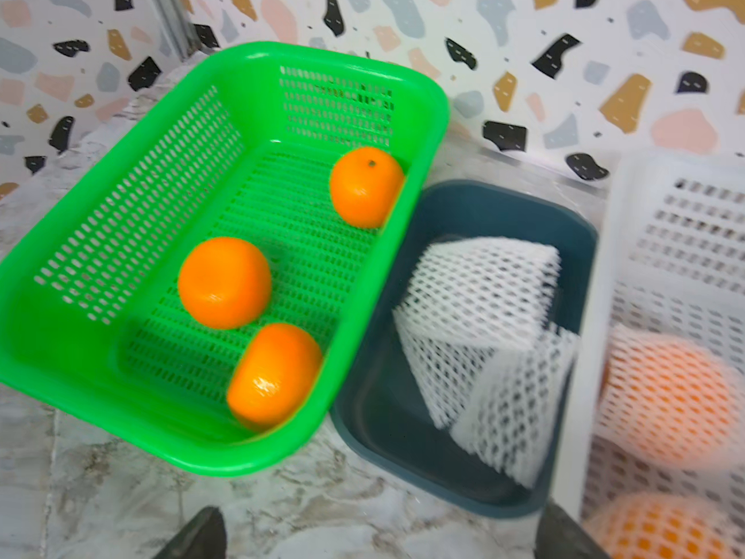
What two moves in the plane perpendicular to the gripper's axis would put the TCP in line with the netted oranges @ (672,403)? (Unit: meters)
0.181 meters right; 0.070 meters down

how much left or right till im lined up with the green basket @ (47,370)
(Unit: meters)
0.220 meters left

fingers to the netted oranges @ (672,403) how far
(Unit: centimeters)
roughly 23.3 centimeters

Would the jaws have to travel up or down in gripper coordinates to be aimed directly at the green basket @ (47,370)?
down

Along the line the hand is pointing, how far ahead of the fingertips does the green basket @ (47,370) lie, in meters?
roughly 0.144 meters

